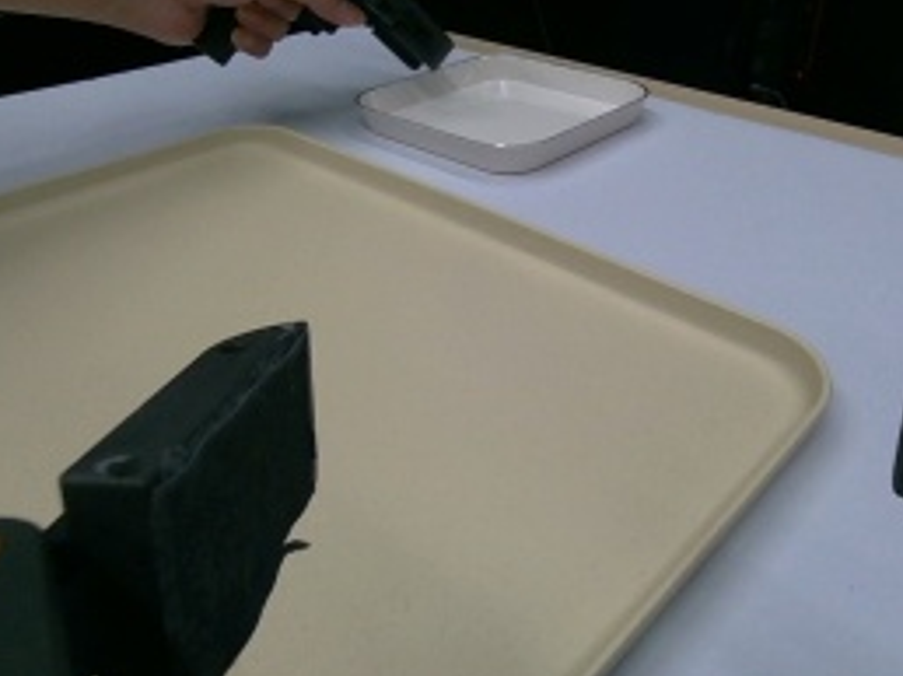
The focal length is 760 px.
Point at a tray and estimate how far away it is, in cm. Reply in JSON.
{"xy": [225, 267], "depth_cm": 34.2}
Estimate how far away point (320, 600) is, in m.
0.20
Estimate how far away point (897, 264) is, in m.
0.35
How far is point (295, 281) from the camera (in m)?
0.33
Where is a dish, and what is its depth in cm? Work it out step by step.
Position in the image: (502, 110)
Edges: (362, 115), (638, 115)
Span in pixels = 638 − 362 = 276 px
Actual span ≈ 17.8 cm
Depth = focal length × actual span ÷ span in pixels = 760 × 17.8 ÷ 276 = 49.0 cm
